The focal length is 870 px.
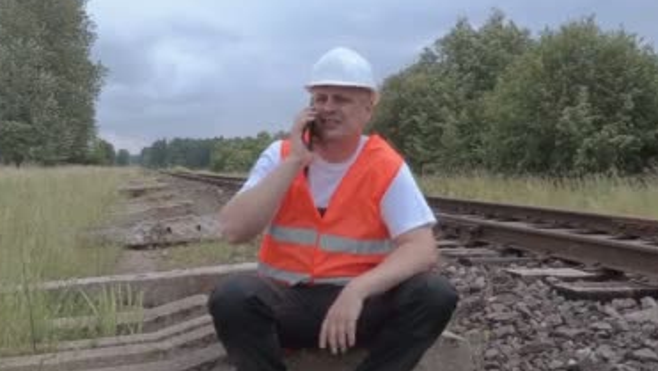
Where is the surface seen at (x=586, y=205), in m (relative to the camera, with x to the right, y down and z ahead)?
(3.89, 0.30, 13.19)

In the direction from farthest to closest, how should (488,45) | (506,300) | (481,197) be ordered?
(488,45) > (481,197) > (506,300)

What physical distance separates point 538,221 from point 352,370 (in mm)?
6910

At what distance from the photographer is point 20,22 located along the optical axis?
46390 millimetres

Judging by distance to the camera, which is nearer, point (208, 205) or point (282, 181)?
point (282, 181)

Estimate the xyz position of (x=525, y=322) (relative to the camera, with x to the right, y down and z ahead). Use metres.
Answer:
(1.12, 0.78, 4.90)

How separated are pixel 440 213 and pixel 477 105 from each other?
2349cm

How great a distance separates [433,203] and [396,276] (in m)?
10.1

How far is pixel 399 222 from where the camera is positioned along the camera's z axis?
3317mm

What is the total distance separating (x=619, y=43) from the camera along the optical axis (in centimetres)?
2267

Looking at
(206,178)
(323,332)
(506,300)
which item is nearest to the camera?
(323,332)

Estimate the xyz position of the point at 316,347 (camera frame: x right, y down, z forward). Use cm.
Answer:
(-5, 66, 350)

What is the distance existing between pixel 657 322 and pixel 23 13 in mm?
46933

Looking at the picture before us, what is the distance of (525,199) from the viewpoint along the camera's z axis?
48.4ft

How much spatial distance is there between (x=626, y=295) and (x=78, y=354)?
3672 mm

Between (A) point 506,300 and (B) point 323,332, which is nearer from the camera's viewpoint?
(B) point 323,332

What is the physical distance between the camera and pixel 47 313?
4592 millimetres

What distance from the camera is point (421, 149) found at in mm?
34766

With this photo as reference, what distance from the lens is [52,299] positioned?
5.08 m

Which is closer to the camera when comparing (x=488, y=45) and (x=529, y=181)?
(x=529, y=181)

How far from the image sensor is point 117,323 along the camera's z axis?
4.51m

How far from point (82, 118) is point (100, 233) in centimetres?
3969

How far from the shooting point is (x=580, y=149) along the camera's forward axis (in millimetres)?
21093
